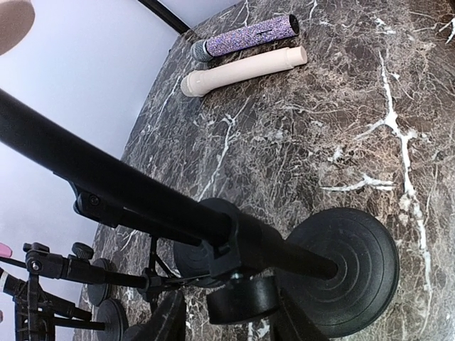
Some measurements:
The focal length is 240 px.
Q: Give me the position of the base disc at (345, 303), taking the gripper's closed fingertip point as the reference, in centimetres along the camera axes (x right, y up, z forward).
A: [9.6, -5.1, 6.5]
